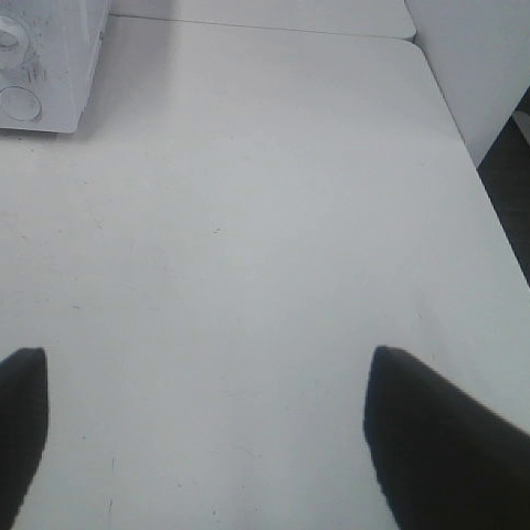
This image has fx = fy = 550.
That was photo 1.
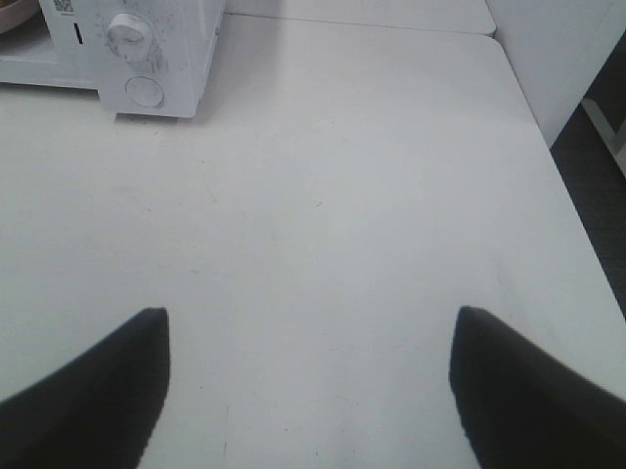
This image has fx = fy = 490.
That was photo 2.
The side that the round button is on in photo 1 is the left.
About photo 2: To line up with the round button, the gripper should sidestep left.
